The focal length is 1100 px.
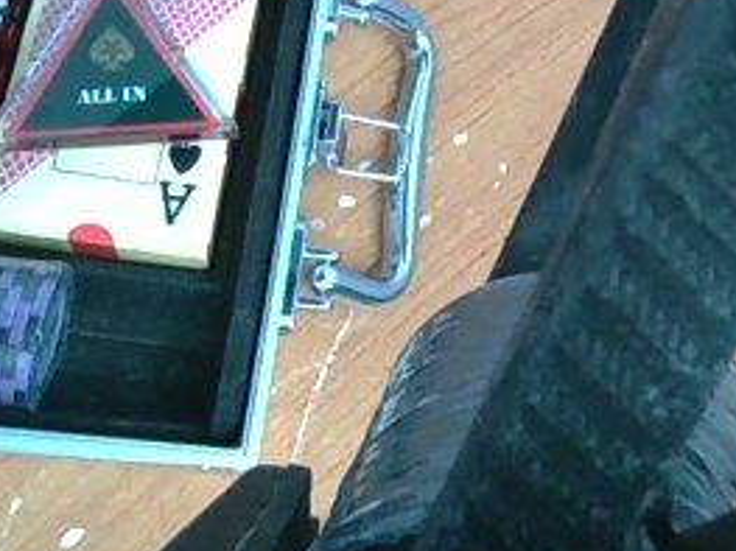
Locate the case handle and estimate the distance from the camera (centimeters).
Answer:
[376, 141], 36.8 centimeters

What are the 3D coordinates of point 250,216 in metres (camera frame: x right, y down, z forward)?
(-0.033, -0.017, 0.324)

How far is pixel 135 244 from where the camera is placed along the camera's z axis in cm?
32.3

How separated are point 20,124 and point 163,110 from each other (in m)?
0.04

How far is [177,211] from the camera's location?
32.7 cm

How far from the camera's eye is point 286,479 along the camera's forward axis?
92mm

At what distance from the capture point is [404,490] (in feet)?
0.28

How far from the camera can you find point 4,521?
13.07 inches

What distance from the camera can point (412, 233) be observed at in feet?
1.16

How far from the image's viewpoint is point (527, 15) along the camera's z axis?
0.39m

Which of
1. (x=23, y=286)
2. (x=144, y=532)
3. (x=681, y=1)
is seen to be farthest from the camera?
(x=144, y=532)

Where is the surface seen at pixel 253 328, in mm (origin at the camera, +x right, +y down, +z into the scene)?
(-31, 14, 317)

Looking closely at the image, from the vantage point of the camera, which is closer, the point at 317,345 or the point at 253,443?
the point at 253,443

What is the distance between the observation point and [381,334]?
35.4 centimetres

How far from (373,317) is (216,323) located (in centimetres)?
5.2

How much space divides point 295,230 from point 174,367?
0.05 metres

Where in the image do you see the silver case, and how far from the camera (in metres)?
(317, 65), 0.338 metres

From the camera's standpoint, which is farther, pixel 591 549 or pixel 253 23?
pixel 253 23
